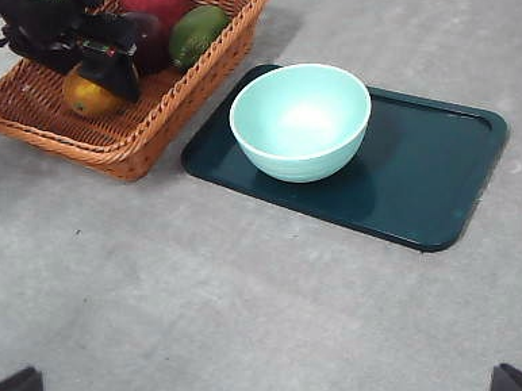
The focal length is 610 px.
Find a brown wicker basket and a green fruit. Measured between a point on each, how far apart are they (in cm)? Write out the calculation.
Brown wicker basket: at (22, 106), depth ≈ 61.8 cm
Green fruit: at (199, 27), depth ≈ 61.7 cm
Offset across the image ≈ 19.5 cm
Depth offset = 61.8 - 61.7 = 0.1 cm
Total distance = √(offset across the image² + depth offset²) = √(19.5² + 0.1²) = 19.5 cm
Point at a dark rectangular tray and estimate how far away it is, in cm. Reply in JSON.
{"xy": [410, 187], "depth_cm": 51.9}
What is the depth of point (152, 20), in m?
0.622
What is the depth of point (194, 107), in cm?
61.6
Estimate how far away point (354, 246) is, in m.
0.494
